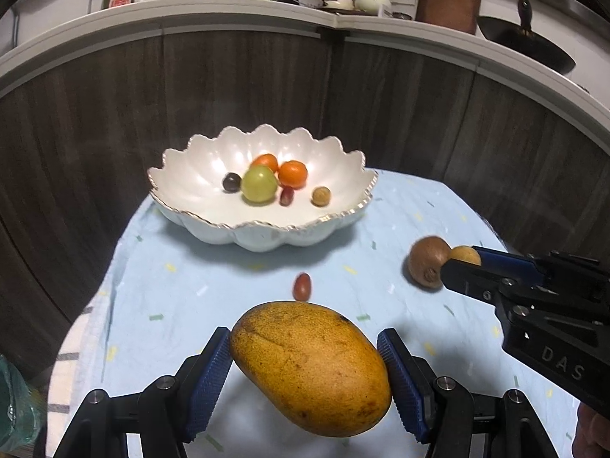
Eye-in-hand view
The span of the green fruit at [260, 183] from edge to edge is 4.5 centimetres.
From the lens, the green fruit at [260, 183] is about 30.7 centimetres away.
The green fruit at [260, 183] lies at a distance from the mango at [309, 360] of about 26.1 centimetres.
